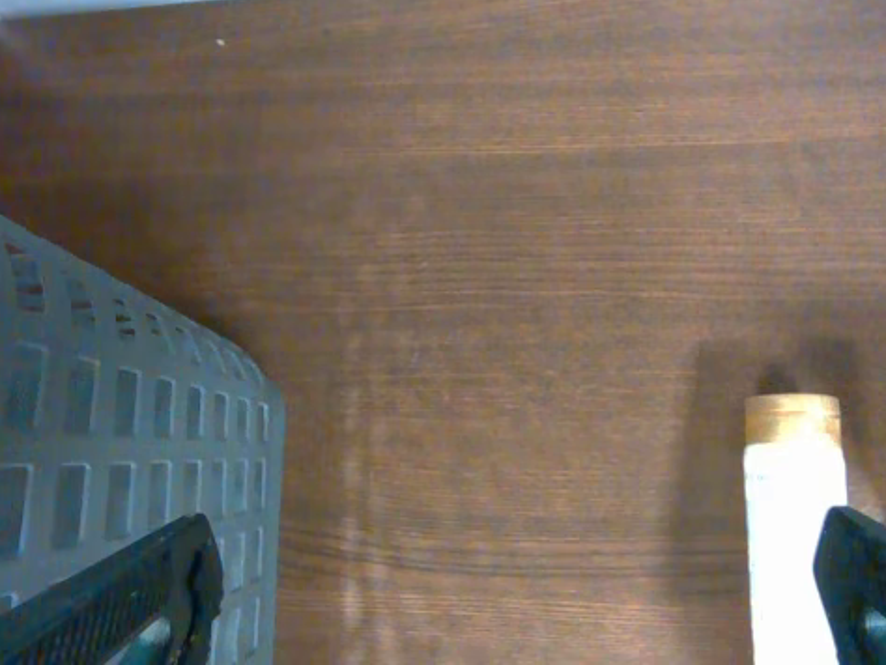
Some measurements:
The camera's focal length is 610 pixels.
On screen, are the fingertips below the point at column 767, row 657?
No.
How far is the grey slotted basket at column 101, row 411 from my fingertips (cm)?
It's 19.4 cm.
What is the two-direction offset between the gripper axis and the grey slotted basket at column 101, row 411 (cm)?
Move the gripper 15.1 cm to the left and 5.0 cm down.
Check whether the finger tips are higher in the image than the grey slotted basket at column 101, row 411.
No.
